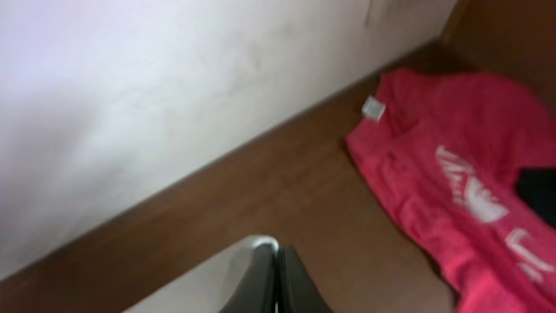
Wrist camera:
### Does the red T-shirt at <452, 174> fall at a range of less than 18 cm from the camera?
No.

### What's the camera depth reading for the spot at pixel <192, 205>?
45.4 cm.

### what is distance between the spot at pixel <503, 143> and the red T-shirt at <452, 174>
11.0 cm.

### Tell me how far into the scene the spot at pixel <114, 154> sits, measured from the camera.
35.4 cm.

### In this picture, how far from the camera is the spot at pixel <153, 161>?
40.4 cm.

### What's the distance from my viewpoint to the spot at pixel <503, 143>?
44.5 cm.

